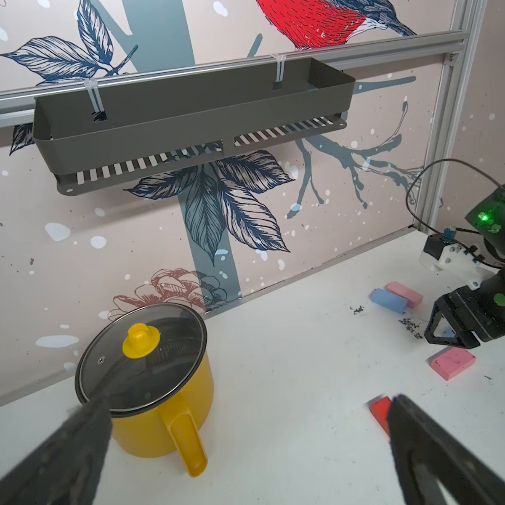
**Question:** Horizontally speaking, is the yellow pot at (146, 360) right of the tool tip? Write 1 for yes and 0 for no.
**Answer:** 0

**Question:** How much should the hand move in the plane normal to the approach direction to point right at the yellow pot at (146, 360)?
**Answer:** The gripper should go 12.8 centimeters to the left and 19.6 centimeters down.

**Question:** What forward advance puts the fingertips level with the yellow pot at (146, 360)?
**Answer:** It's 19.9 centimeters.

